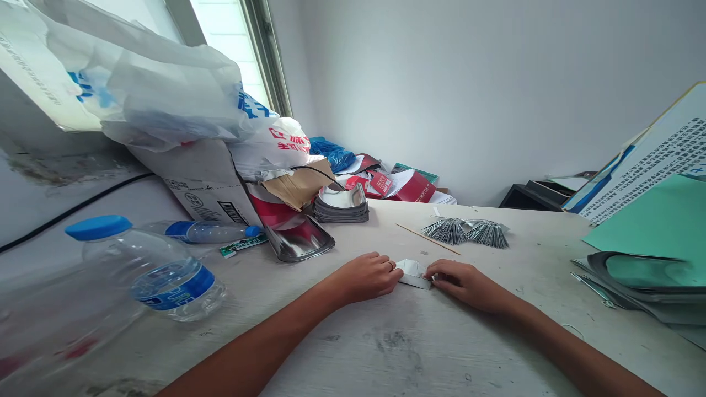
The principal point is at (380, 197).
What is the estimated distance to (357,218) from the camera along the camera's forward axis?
0.49 metres

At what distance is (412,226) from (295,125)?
1.690 ft

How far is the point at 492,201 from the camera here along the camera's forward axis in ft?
4.15

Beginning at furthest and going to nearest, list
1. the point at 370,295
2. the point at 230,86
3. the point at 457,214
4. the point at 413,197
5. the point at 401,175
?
1. the point at 401,175
2. the point at 413,197
3. the point at 457,214
4. the point at 230,86
5. the point at 370,295

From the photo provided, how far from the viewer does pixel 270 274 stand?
32.6 cm

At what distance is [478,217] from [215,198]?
0.70 m

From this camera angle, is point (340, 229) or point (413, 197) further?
point (413, 197)

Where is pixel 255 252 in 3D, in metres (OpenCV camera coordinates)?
(-0.273, 0.160, 0.380)

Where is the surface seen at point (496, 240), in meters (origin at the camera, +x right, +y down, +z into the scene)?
(0.292, 0.145, 0.440)

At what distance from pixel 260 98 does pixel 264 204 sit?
2.324 ft

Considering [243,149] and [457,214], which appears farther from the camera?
[457,214]

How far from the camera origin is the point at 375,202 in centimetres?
62.9

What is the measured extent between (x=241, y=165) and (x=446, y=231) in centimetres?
50.3

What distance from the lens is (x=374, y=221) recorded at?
51.1 centimetres

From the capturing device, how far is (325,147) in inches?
39.17

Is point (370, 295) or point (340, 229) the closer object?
point (370, 295)

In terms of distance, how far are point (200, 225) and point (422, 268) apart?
515 millimetres

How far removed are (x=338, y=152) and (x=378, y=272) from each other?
2.967ft

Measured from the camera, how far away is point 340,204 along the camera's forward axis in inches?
17.45

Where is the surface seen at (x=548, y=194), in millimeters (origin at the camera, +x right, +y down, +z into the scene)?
(970, -18, 1003)

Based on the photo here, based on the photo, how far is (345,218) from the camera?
49.1 cm

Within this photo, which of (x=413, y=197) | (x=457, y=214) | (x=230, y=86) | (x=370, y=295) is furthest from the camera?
(x=413, y=197)

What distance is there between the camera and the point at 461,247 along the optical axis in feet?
1.41
